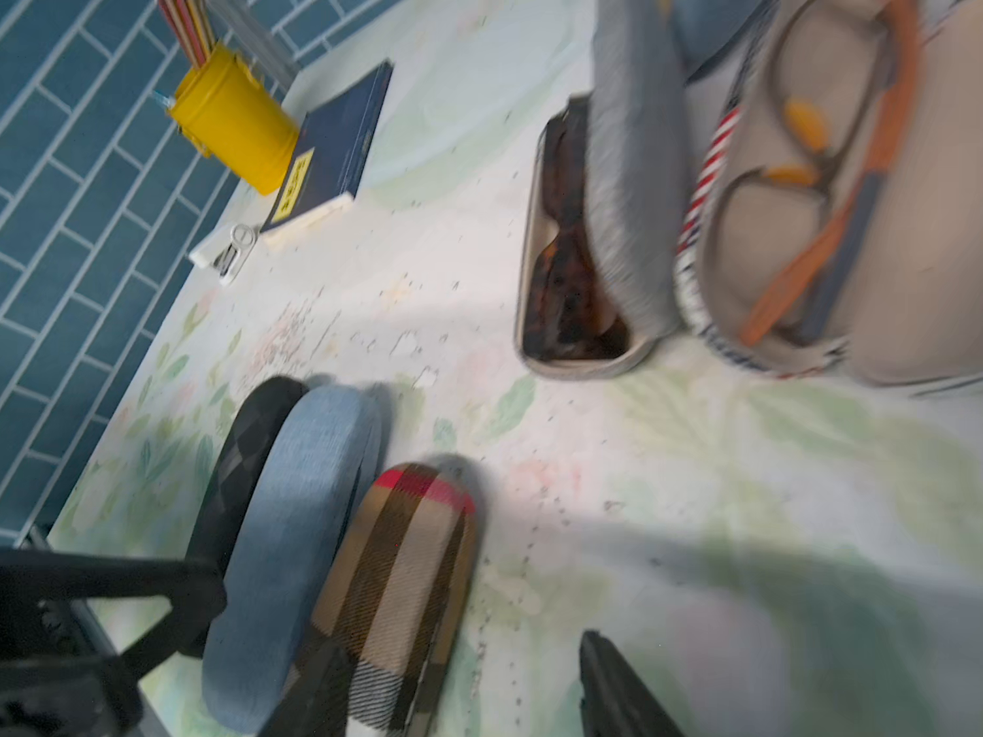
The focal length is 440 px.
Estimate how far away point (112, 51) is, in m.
0.590
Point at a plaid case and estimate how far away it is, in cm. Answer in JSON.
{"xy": [389, 608], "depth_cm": 17.0}
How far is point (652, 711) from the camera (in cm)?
7.2
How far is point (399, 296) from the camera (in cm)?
31.1
